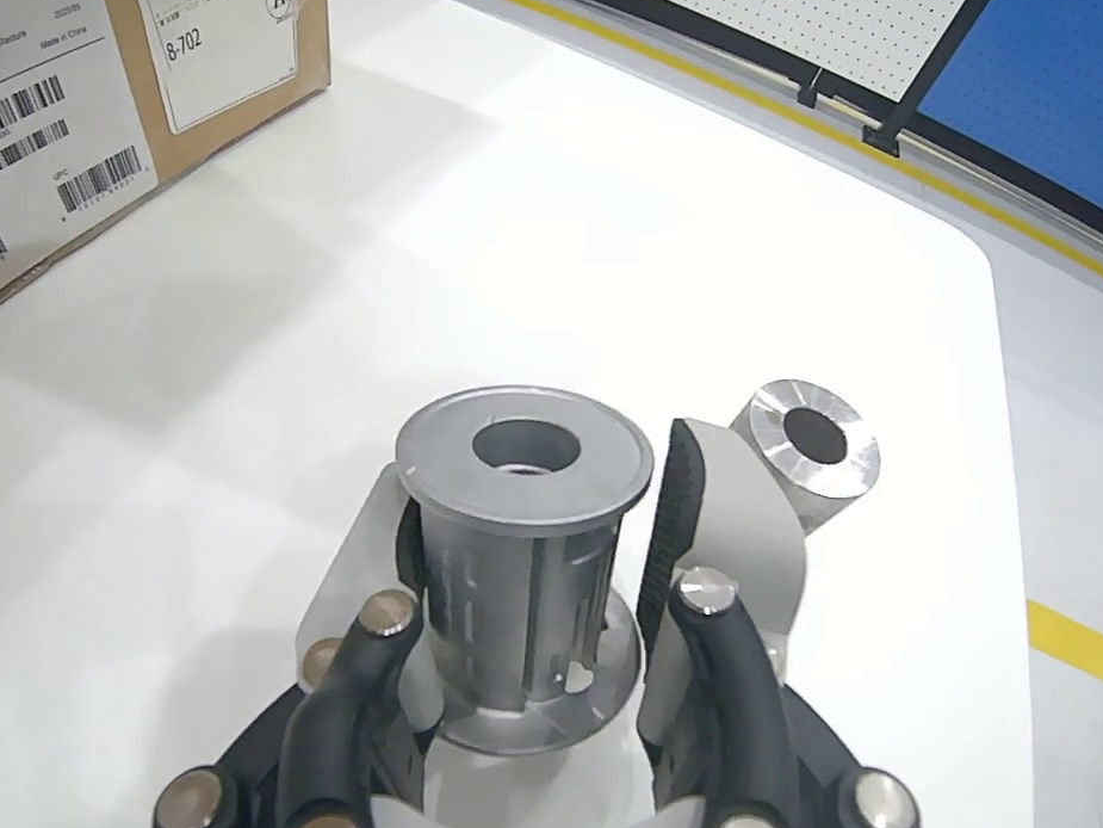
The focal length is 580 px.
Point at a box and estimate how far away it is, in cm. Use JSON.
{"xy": [59, 49], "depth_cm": 15.6}
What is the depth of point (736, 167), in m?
0.319
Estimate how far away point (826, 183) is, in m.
0.331
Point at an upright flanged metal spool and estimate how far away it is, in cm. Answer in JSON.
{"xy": [522, 551], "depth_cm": 9.1}
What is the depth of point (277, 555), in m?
0.157
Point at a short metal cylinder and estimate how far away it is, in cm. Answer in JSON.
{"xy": [815, 449], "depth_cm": 15.3}
